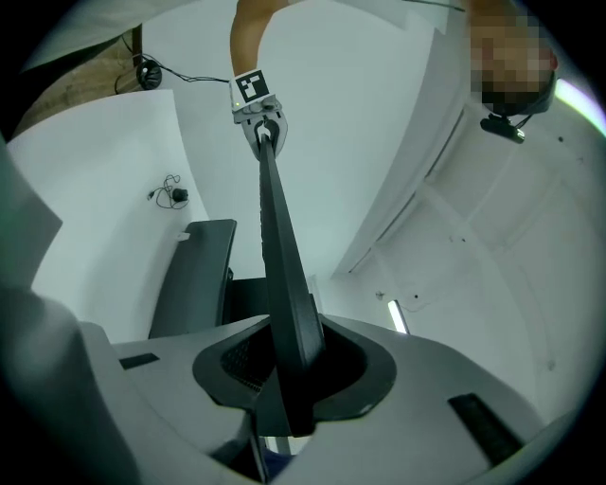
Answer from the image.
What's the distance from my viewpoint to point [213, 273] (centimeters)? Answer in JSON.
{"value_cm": 45}

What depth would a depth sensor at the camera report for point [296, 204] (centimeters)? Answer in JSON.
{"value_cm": 170}

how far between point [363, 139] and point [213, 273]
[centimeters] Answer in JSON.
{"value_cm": 164}

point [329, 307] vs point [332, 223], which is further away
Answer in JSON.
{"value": "point [329, 307]"}

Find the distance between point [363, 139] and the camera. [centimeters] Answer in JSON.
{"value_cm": 118}

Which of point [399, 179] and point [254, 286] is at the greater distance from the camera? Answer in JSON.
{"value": "point [399, 179]"}

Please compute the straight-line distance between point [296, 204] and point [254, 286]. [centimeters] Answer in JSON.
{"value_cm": 131}

